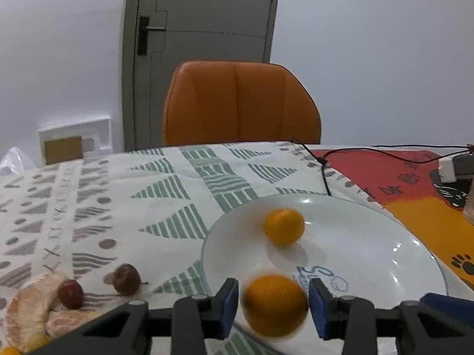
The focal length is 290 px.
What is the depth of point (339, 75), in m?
1.141
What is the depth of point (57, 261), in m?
0.215
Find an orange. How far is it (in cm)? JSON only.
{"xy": [274, 301], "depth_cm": 12.8}
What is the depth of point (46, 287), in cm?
18.2
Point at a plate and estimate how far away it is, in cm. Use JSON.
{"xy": [362, 254], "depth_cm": 28.4}
